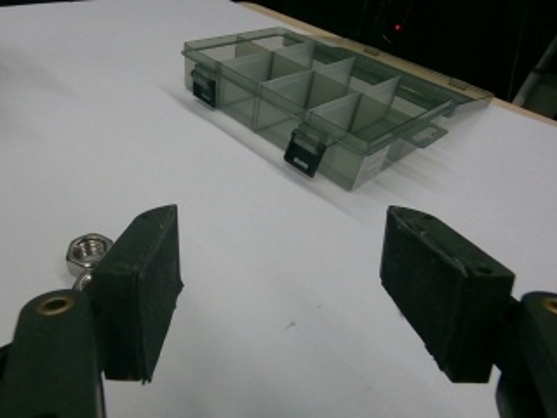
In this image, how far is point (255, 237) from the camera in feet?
0.719

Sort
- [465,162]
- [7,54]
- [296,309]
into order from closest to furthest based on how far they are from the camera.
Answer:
[296,309], [465,162], [7,54]

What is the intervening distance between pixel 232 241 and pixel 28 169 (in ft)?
0.467

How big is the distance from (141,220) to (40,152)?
209 mm

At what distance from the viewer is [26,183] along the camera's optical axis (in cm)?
22.1

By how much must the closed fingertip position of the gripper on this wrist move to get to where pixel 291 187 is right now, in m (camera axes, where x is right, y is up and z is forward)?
(0.009, 0.021, 0.149)

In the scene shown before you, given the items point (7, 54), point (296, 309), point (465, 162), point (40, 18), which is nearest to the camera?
point (296, 309)

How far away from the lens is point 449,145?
345mm

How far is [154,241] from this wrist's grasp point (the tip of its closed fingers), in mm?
44

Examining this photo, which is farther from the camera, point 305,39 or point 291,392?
point 305,39

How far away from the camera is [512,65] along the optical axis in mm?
1490

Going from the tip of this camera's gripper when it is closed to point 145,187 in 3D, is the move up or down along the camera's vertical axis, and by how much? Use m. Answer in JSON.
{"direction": "up", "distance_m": 0.020}

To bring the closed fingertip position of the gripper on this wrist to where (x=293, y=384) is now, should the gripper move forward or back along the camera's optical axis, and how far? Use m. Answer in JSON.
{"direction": "forward", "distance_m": 0.046}

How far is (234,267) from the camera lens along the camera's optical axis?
0.657ft

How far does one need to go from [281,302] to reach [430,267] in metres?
0.117

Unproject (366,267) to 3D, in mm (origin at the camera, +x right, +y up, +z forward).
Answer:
(49, -33, 217)

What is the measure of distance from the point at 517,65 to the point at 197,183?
1636mm

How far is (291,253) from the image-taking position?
0.215m

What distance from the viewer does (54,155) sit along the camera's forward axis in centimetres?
24.5

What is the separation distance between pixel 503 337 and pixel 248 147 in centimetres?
24.1

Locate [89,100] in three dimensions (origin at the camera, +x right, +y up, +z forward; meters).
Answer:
(-0.161, 0.093, 0.309)

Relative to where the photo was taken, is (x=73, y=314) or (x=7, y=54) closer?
(x=73, y=314)

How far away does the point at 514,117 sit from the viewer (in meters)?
0.415

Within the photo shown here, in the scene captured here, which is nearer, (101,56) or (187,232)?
(187,232)

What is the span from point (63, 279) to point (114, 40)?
34.2 cm

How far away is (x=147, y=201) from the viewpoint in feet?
0.745

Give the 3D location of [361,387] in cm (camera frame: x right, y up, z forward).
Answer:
(3.5, -7.6, 16.3)
